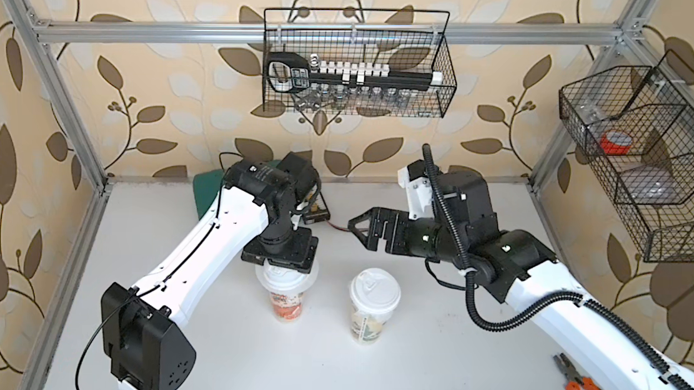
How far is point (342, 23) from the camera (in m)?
0.94
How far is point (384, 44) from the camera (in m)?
0.94
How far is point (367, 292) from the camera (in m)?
0.82
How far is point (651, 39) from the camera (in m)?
0.89
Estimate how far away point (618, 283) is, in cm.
97.6
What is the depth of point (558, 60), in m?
1.00
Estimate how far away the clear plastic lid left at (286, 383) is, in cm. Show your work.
Endpoints: (262, 383), (309, 383)
Actual size ≈ 9.0 cm
Size in pixels = 309 − 262 = 47 px
Focal length ≈ 460 px
Distance from the camera = focal length × actual size / size in pixels = 460 × 9.0 / 47 = 88.1 cm
